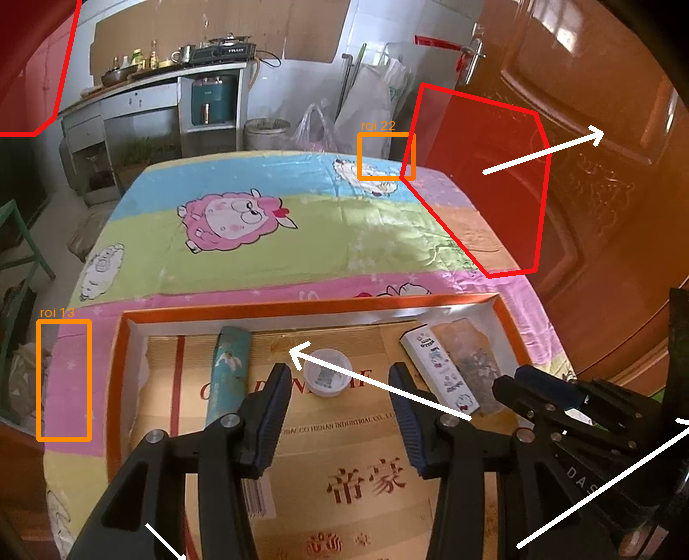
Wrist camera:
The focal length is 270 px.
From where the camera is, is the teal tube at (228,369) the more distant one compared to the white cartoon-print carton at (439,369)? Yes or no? No.
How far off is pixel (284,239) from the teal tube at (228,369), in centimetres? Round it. 14 cm.
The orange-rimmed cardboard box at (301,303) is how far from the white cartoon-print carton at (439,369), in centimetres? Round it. 11 cm.
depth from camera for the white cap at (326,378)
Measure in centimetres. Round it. 16 cm.
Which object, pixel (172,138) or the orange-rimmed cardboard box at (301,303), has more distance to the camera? Pixel (172,138).
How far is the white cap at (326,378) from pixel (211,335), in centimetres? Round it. 9 cm.
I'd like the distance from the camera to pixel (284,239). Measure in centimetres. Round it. 24 cm.
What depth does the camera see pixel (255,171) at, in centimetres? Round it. 31 cm.
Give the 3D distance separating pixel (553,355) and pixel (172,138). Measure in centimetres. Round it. 187 cm.
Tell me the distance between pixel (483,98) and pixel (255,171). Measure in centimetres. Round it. 69 cm.
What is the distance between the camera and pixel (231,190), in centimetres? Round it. 28 cm.
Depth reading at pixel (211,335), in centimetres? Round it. 17 cm.
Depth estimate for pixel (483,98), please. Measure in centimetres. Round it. 51 cm.
